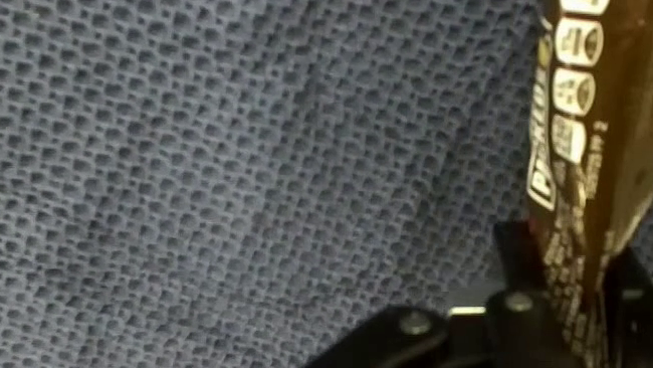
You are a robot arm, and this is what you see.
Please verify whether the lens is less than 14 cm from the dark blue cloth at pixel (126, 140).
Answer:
Nope
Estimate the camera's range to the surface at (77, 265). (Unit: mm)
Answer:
208 mm
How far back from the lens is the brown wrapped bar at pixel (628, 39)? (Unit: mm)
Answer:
109 mm
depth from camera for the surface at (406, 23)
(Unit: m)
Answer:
0.174 m
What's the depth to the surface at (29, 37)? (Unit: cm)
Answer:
18.4 cm
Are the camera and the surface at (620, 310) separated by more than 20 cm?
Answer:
Nope
